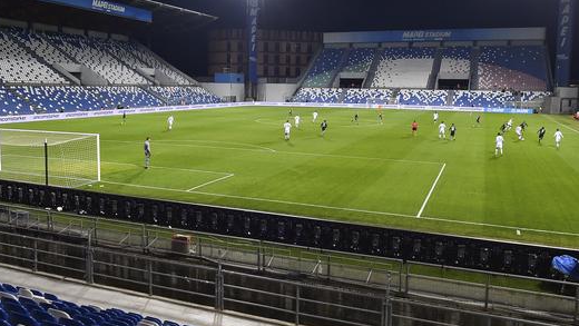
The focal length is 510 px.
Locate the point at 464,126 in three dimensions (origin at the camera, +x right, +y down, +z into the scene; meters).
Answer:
(18.38, -3.88, 54.53)

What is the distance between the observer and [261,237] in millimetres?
14845

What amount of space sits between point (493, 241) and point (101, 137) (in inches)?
1333

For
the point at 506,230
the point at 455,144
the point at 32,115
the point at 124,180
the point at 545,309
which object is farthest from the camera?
the point at 32,115

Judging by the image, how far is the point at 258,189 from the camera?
22959mm

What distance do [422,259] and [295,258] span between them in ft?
11.4

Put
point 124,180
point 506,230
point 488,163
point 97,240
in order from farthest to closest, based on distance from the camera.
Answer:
point 488,163, point 124,180, point 506,230, point 97,240

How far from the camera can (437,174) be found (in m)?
27.2

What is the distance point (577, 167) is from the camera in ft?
97.8

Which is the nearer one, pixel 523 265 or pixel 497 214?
pixel 523 265

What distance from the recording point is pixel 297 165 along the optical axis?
95.2ft

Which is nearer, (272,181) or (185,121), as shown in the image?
(272,181)

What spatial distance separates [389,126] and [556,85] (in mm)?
41954

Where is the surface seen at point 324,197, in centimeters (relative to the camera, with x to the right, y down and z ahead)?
(148, 146, 2186)

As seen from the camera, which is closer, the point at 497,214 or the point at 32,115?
the point at 497,214

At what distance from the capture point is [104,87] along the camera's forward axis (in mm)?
71326

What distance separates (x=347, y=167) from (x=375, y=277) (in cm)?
1675

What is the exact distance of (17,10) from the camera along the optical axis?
67773 mm

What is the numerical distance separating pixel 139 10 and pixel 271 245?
7307 centimetres

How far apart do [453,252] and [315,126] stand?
130ft

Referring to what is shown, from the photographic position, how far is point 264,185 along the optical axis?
2386cm

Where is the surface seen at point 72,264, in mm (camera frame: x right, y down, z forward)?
(-5902, 2762, 13768)

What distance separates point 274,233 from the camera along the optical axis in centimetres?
1480
